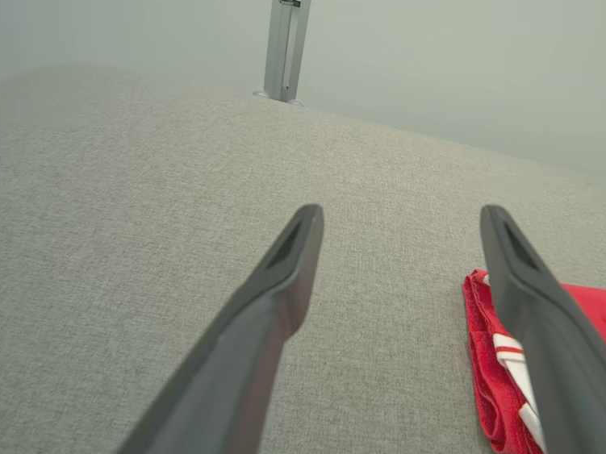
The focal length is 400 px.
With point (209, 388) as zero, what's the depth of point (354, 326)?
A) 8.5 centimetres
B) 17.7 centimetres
B
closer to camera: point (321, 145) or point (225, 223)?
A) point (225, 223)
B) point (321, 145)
A
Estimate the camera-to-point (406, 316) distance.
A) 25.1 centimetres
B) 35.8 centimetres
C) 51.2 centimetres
A
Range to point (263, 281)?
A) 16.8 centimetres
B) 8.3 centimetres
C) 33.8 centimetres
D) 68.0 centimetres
B
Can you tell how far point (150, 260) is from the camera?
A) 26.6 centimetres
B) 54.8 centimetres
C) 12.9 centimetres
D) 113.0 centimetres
A
